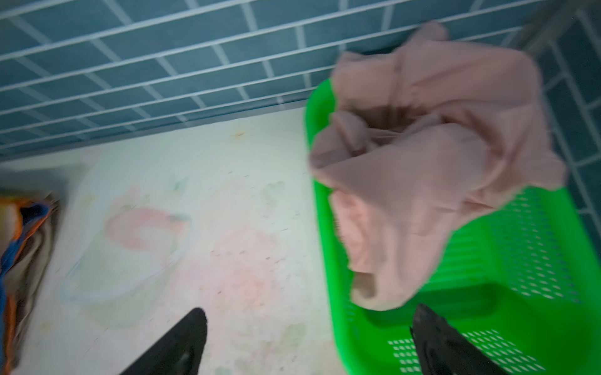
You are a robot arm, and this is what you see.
- If the robot grabbed at the view's centre and missed the pink shorts at [423, 162], which way should the next attempt move, left or right?
- Right.
- Would the part of the pink shorts at [423, 162] survive a crop that discards the left half of the image?
- Yes.
- If the green basket at [481, 305] had to be moved to sit on the centre marker, should it go left or right?
- Left.
